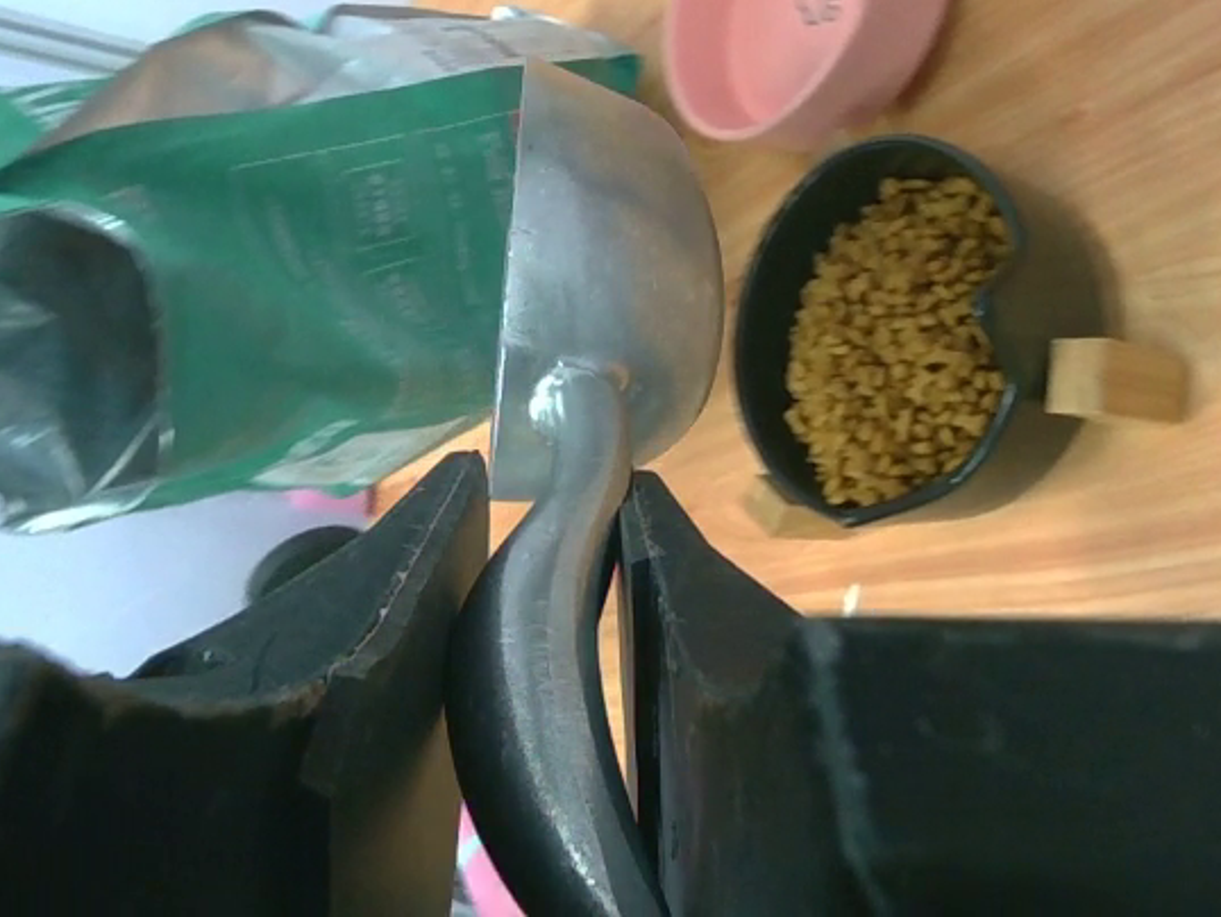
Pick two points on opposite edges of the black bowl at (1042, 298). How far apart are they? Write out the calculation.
Real size ≈ 12.9 cm
Edges: (752, 262), (1079, 426)
Size in the image = √((1079 − 752)² + (426 − 262)²) = 366 px
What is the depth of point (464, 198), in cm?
34.7
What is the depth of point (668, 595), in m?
0.091
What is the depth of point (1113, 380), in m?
0.256
